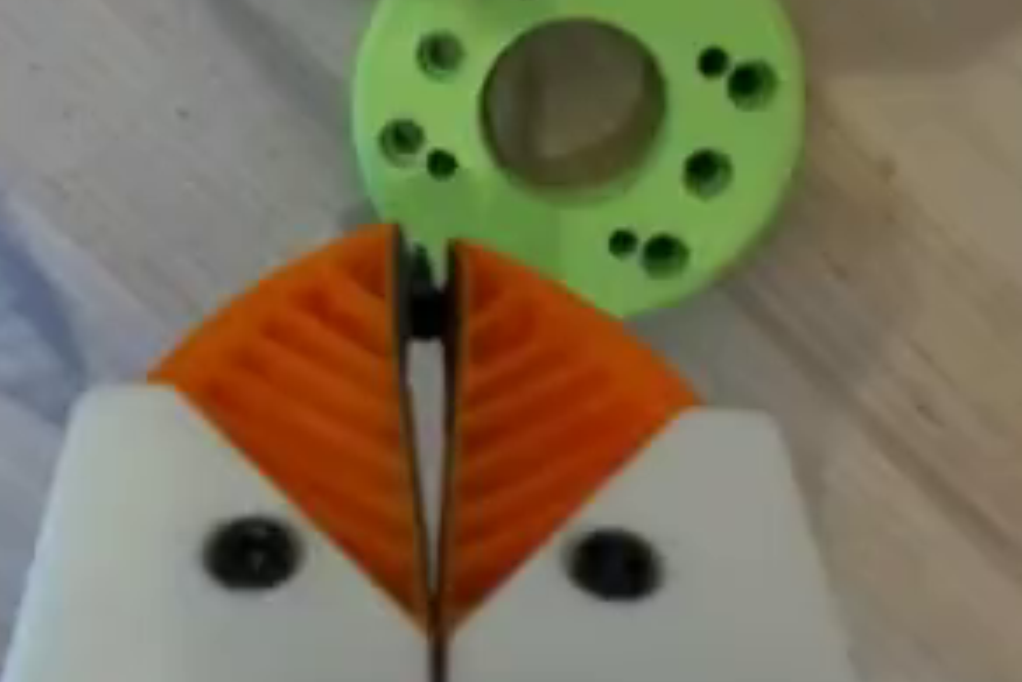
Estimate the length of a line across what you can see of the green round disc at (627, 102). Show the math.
True span ≈ 8.7 cm
Edge pixels: (373, 21), (796, 156)
Apparent span = √((796 - 373)² + (156 - 21)²) = 444 px
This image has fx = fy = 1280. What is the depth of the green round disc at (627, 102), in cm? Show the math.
Distance = focal length × true span / apparent span = 1280 × 8.7 / 444 = 25.1 cm
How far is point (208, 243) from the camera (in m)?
0.28
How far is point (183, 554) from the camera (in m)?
0.14
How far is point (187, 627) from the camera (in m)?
0.13
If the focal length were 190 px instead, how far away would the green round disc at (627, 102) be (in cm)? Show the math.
Distance = focal length × true span / apparent span = 190 × 8.7 / 444 = 3.7 cm
